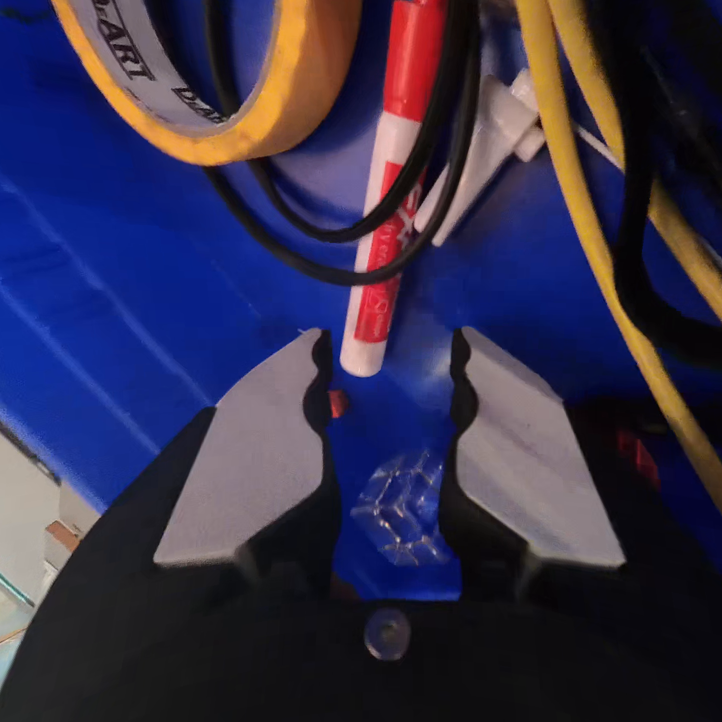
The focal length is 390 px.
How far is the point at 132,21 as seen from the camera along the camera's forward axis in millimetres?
137

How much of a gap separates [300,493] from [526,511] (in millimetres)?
41

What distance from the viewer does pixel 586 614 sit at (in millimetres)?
51

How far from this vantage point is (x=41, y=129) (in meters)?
0.172

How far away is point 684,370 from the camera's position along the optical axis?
113 millimetres

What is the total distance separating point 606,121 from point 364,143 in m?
0.074

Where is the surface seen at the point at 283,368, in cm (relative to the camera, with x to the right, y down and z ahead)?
(-2.0, 0.2, 10.6)

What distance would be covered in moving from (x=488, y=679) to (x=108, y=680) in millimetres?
46

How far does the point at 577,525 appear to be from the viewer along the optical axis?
63 millimetres

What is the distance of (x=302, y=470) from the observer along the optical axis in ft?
0.250

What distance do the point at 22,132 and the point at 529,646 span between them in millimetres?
235

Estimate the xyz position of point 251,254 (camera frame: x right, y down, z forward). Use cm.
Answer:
(-4.9, -4.9, 18.5)

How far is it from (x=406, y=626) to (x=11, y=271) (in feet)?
0.594

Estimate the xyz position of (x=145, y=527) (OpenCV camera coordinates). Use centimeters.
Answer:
(-3.6, 2.8, 6.8)

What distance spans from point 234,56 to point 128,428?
14.0 centimetres

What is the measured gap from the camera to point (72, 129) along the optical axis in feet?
0.587

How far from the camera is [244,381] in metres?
0.103

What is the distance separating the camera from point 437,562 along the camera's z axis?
170 millimetres
